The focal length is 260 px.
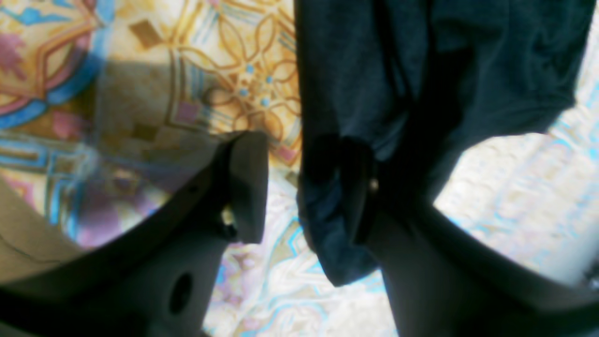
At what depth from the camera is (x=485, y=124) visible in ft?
0.497

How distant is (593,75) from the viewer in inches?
7.66

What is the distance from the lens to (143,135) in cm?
9.4

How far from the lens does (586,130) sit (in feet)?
0.768

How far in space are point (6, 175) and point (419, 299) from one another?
13.4cm

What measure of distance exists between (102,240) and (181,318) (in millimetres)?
62

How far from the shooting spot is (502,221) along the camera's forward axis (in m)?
0.257

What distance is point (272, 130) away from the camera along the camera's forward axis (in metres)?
0.111

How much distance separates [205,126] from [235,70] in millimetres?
25

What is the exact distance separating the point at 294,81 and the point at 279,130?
0.070 feet

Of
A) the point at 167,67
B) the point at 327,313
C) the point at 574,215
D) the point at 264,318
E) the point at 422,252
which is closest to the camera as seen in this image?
the point at 422,252

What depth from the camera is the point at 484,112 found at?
0.147 metres

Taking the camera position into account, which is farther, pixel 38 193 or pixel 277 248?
pixel 277 248

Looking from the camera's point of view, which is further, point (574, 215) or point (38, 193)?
point (574, 215)

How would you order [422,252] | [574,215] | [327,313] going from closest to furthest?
[422,252] → [327,313] → [574,215]

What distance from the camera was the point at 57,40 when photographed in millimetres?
73

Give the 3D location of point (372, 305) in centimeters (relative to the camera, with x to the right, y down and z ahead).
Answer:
(6.5, 12.2, 22.9)

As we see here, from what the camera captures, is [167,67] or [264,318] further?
[264,318]

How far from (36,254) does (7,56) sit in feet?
0.236

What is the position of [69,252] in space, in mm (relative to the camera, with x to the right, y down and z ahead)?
(-92, 33, 101)

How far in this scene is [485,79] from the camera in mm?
136

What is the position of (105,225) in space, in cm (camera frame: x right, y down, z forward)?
(-7.8, 2.3, 10.3)

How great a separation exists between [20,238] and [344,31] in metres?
0.142
